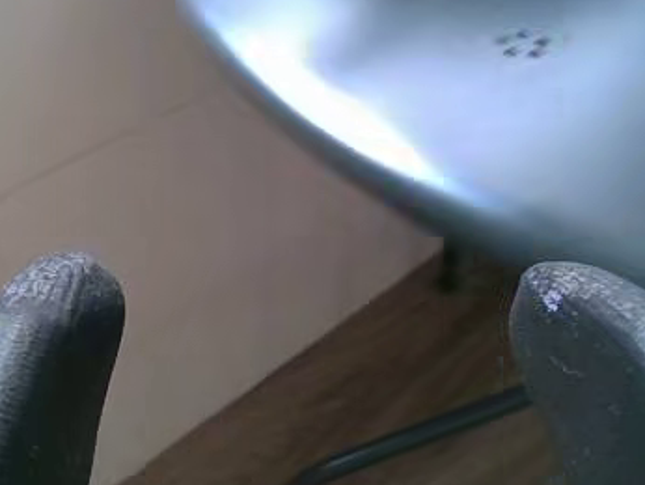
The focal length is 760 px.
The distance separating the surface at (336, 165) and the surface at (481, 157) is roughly 5 centimeters.
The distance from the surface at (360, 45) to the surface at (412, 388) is 73 centimeters.
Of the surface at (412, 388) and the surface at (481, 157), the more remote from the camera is the surface at (412, 388).
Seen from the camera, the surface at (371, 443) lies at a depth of 78 centimeters.
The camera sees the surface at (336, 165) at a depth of 26 centimeters.
